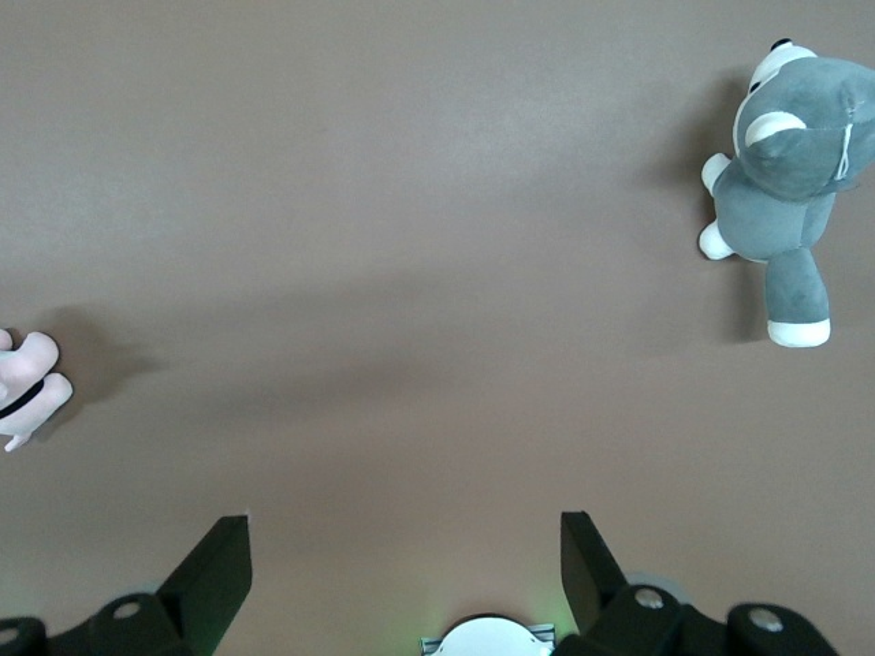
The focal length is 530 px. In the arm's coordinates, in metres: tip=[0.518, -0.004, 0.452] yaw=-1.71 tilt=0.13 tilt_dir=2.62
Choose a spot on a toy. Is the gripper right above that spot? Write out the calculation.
Toy: at (803, 130)
Where the gripper would land: (445, 290)
Error right in the image ≈ 0.288 m
Error up in the image ≈ 0.150 m
Image right, in the arm's axes = (cos(yaw), sin(yaw)) = (cos(-1.71), sin(-1.71)) = (-0.139, -0.990)
Image up, in the arm's axes = (-sin(yaw), cos(yaw)) = (0.990, -0.139)
Move = error right * image right + error up * image up = 0.288 * (-0.139, -0.990) + 0.150 * (0.990, -0.139) = (0.108, -0.306) m
New position = tip + move = (0.518, -0.004) + (0.108, -0.306) = (0.626, -0.310) m
Length of the move = sqrt(0.108^2 + (-0.306)^2) = 0.324 m
Lined up (within 0.02 m)? 0.324 >= 0.02, so no
